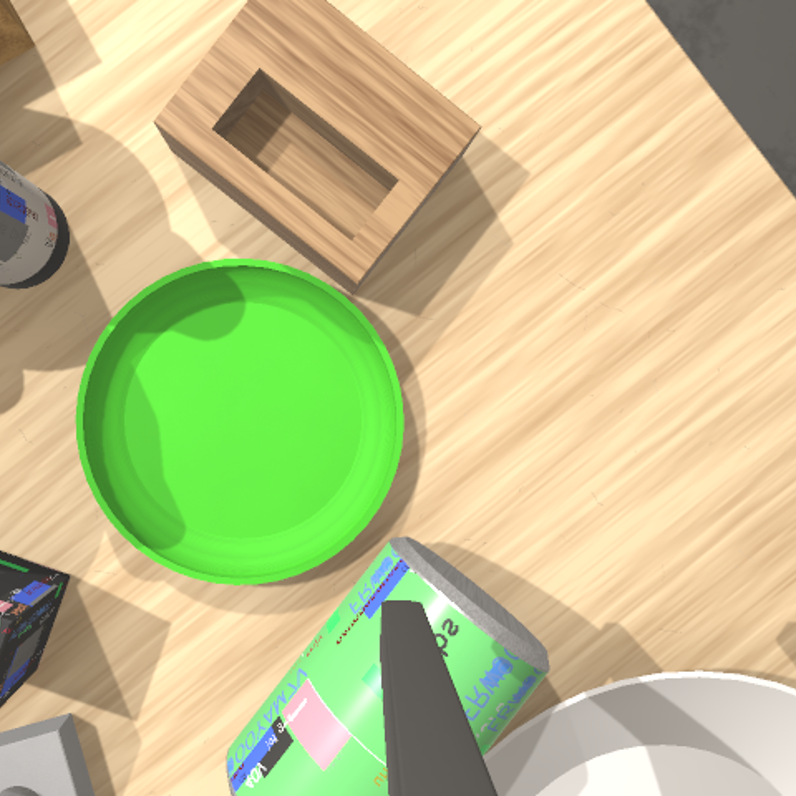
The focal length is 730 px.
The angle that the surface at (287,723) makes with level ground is 57 deg.
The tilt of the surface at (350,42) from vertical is 90 deg.
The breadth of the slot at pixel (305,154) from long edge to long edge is 0.029 m.
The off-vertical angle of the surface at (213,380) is 90 deg.
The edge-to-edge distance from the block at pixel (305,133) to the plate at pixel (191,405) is 0.004 m.
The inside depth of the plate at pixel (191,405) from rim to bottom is 0.012 m.
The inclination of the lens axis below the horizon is 83 deg.
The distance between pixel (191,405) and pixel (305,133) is 0.120 m.
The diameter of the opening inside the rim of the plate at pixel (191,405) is 0.127 m.
